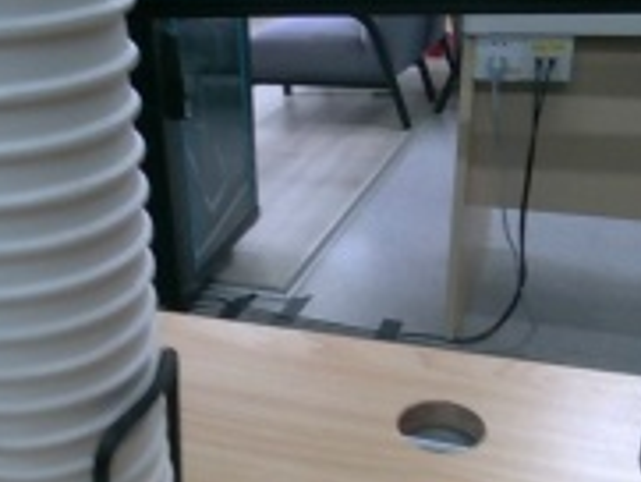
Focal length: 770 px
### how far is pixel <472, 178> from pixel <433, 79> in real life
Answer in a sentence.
I get 2.45 meters.

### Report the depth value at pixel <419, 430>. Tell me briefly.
0.45 meters or so.

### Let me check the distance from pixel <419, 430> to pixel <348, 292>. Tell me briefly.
Looks like 1.61 meters.

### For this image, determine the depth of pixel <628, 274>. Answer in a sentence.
Pixel <628, 274> sits about 2.15 meters away.

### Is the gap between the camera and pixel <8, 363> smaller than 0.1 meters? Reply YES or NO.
NO.

